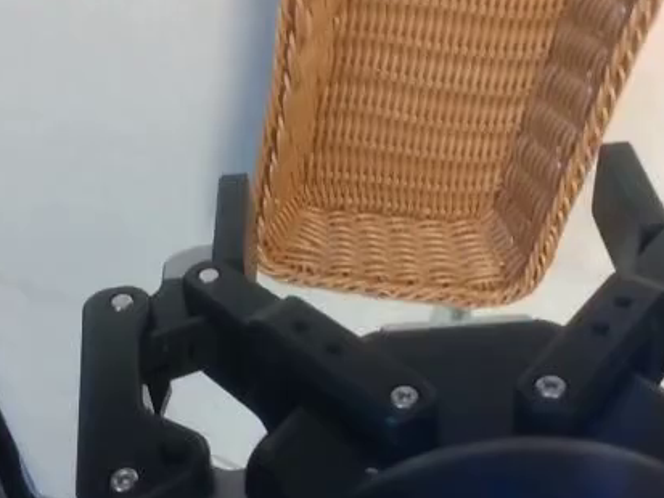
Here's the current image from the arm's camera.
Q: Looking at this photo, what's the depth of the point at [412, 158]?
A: About 0.629 m from the camera.
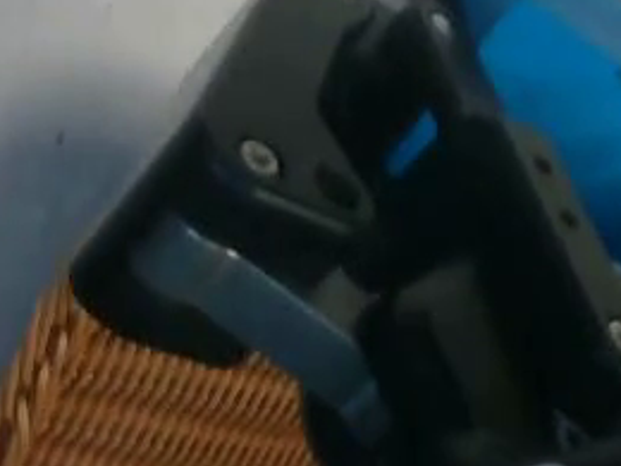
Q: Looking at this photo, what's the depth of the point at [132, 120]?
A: About 0.436 m from the camera.
